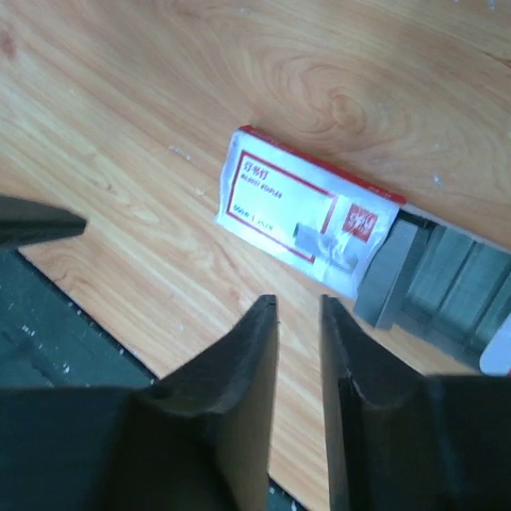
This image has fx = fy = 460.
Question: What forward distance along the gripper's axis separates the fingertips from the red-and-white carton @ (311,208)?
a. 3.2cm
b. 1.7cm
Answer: a

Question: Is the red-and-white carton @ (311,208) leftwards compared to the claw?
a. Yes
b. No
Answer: b

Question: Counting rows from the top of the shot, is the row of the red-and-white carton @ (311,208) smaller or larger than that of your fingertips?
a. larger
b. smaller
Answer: b

